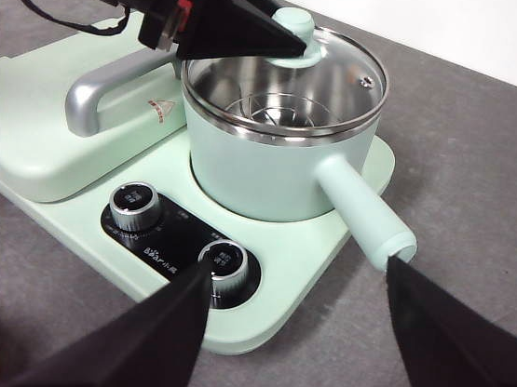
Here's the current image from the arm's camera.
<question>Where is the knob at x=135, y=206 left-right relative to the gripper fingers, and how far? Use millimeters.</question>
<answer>Left 117 millimeters.</answer>
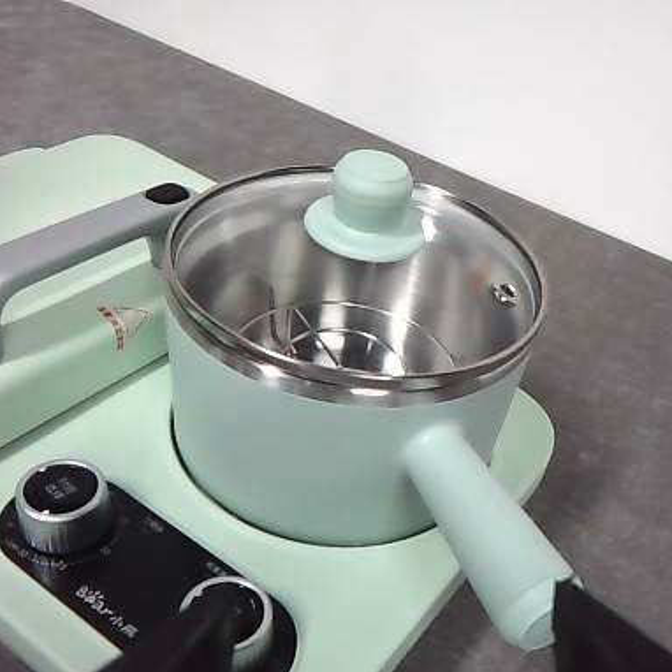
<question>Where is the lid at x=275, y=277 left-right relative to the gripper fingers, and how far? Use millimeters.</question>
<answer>Left 54 millimeters.</answer>
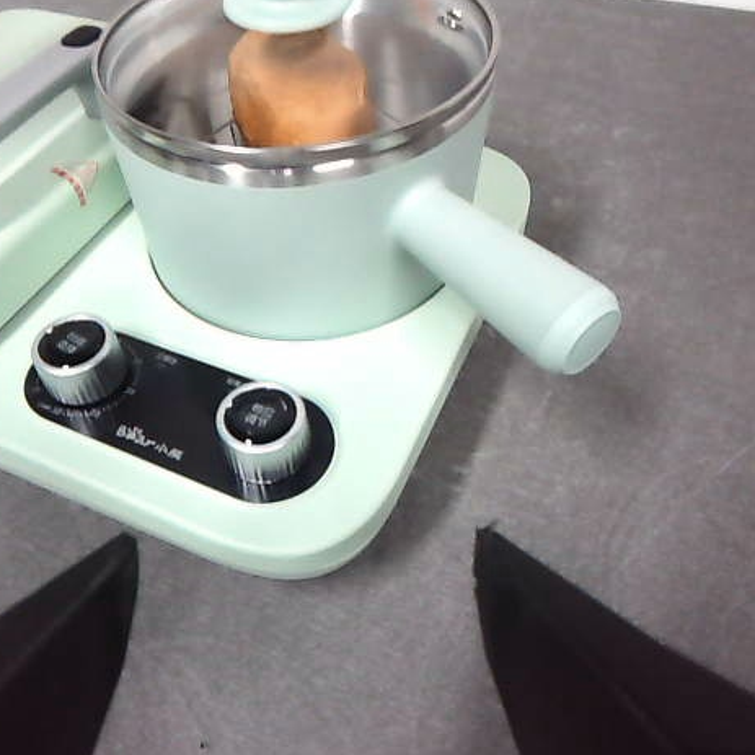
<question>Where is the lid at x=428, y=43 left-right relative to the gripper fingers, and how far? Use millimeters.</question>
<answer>Right 54 millimeters.</answer>
